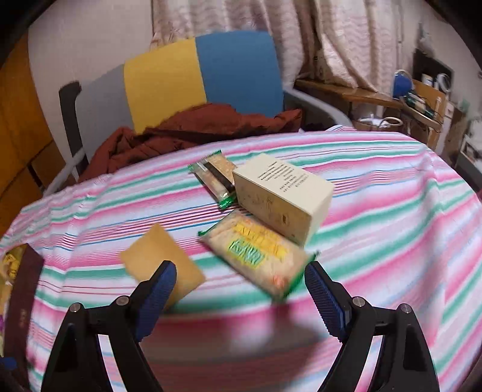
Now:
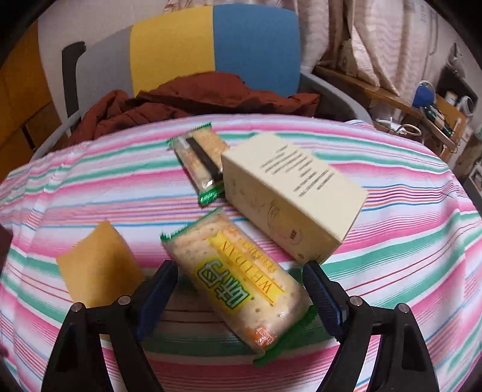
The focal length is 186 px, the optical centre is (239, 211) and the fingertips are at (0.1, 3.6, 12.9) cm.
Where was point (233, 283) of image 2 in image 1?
[253, 250]
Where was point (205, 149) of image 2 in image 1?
[220, 170]
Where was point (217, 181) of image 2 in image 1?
[230, 192]
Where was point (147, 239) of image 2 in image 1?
[187, 236]
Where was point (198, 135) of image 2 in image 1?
[212, 160]
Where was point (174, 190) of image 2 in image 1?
[199, 201]
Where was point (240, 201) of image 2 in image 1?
[248, 203]
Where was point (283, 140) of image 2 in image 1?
[274, 157]
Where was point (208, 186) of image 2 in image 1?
[224, 196]
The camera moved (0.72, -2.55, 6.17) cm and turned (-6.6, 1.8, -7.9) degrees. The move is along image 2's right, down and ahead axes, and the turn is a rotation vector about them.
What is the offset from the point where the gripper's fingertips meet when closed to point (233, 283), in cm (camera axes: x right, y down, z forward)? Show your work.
In image 1: (253, 250)
Lens distortion: small
With the camera's turn undone = (253, 250) rotated by (6.6, -1.8, 7.9) degrees = (243, 229)
Shift in y = 229 - 283 = -54 px
Pixels from centre = 229 - 211 = 18 px
Depth = (focal length × move down - pixels from centre × move ahead) / shift = (186 × (-2.55) - 18 × 6.17) / (-54) = (-474.3 - 111.06) / (-54) = -585.36 / (-54) = 10.8 cm
Right of the camera ≈ -0.4 cm
Down from the camera ≈ 4.4 cm
Offset = (right, down, depth) - fingertips = (-0.4, 4.4, 10.8) - (0.1, 3.6, 12.9) = (-0.5, 0.8, -2.1) cm
Between the fingers? yes
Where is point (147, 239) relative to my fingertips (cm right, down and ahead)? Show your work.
In image 1: (187, 236)
Lens distortion: too large to triangulate
Estimated depth ≈ 13.9 cm
Right of the camera ≈ -7.7 cm
Down from the camera ≈ 2.3 cm
Offset = (right, down, depth) - fingertips = (-7.7, 2.3, 13.9) - (0.1, 3.6, 12.9) = (-7.8, -1.3, 1.0) cm
Between the fingers? no
